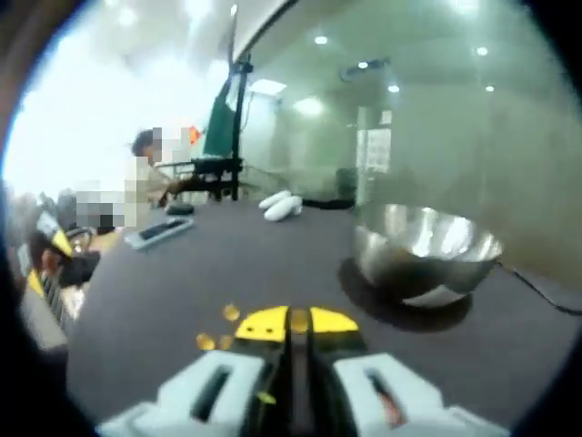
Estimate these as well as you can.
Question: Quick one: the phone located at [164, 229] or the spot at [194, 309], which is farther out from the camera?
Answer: The phone located at [164, 229] is farther.

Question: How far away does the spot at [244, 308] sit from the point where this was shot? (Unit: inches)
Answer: It's 7.1 in away.

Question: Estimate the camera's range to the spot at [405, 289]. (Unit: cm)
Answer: 13.9 cm from the camera.

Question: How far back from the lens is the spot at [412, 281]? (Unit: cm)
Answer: Approximately 13.0 cm.

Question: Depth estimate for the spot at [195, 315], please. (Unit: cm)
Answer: Looks like 15.6 cm.

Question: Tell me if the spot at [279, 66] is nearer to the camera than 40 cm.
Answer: no

